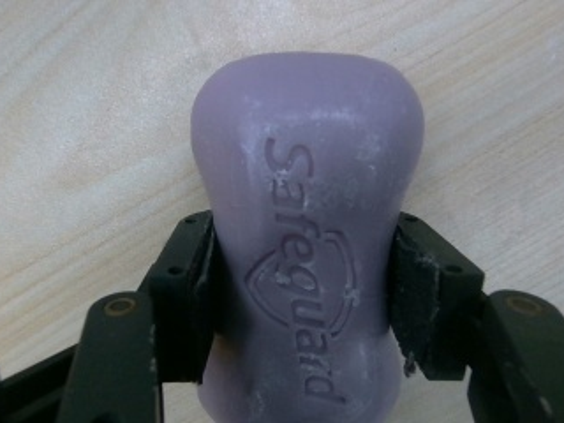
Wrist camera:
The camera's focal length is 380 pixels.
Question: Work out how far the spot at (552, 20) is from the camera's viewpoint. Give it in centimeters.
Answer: 11.1 centimeters

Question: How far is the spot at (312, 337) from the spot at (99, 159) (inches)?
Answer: 3.1 inches

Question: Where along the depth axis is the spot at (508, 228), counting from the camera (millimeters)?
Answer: 119 millimeters

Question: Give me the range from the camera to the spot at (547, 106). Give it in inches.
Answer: 4.5 inches

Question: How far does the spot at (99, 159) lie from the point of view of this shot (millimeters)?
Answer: 110 millimeters

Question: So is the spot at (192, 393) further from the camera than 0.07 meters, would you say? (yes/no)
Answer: Yes

